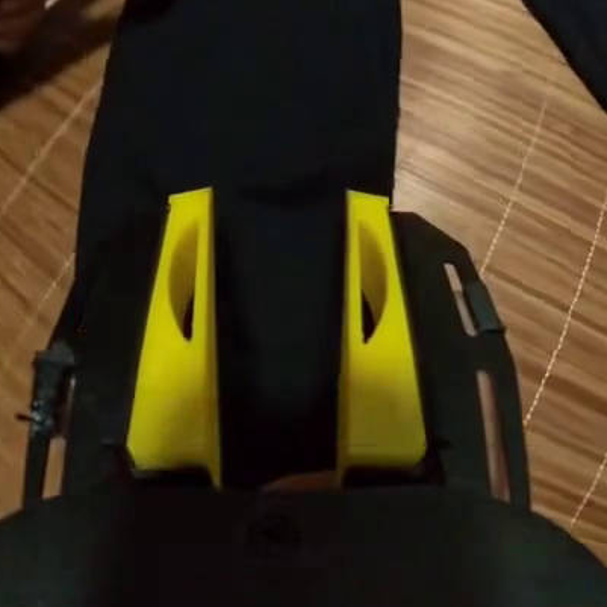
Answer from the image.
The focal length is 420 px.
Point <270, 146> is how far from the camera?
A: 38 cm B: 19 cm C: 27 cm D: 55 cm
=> A
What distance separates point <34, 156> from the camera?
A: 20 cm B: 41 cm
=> B
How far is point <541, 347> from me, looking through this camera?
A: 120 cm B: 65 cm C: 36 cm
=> C
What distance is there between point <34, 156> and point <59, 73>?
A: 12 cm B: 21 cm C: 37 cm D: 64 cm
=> A
